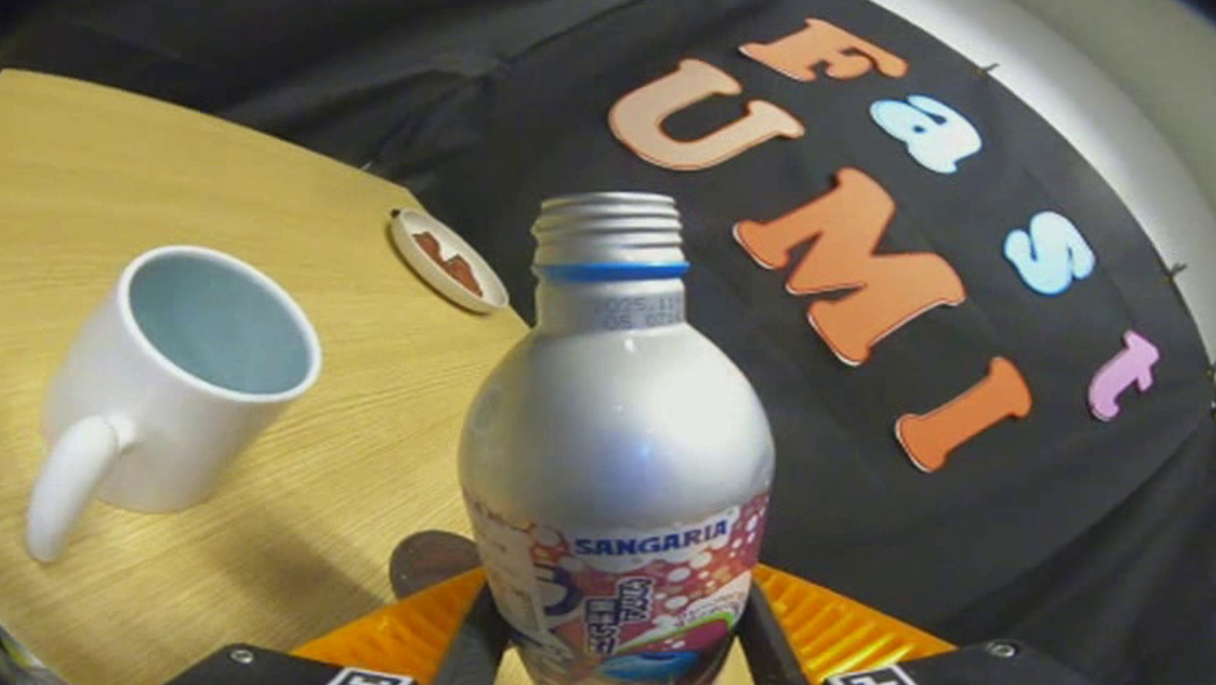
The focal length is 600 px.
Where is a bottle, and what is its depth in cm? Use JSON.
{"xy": [619, 450], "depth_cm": 8.6}
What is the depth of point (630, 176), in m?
0.966
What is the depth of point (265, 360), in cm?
19.0
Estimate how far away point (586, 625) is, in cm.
9.7
